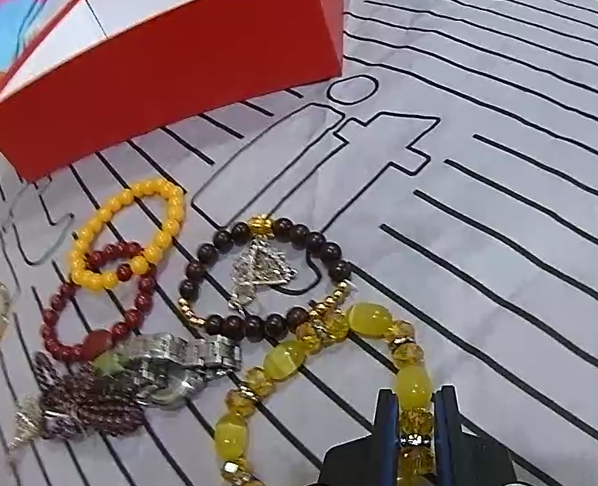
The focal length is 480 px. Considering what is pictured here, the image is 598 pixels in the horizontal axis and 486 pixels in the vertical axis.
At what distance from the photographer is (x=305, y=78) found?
235 millimetres

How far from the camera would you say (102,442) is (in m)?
0.162

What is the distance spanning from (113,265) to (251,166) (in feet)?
0.257

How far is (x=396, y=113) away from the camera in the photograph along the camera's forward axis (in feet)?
0.662

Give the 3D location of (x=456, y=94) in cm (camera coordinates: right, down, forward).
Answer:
(6.7, -6.7, 19.8)

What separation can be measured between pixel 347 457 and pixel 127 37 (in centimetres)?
21.3

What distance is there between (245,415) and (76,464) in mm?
81

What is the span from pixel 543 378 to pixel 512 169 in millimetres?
81

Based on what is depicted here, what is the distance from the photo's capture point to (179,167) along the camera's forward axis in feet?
0.763

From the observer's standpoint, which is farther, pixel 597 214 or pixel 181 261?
pixel 181 261

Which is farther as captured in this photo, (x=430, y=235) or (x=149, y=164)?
(x=149, y=164)

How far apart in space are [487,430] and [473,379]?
1.6 centimetres

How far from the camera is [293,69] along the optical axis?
23.1 cm

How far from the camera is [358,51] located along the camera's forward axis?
244mm

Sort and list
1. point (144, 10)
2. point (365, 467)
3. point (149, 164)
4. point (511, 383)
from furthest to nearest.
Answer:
point (144, 10)
point (149, 164)
point (511, 383)
point (365, 467)

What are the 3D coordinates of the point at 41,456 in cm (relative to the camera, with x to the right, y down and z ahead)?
(-11.6, 8.4, 16.9)

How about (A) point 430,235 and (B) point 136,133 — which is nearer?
(A) point 430,235

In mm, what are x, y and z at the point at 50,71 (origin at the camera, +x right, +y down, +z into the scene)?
(-140, -93, 225)

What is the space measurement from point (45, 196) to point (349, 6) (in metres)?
0.224

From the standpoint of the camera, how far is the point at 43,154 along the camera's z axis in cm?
27.4

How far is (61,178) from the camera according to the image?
0.277 metres

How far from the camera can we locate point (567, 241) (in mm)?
139

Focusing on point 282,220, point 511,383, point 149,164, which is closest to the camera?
point 511,383
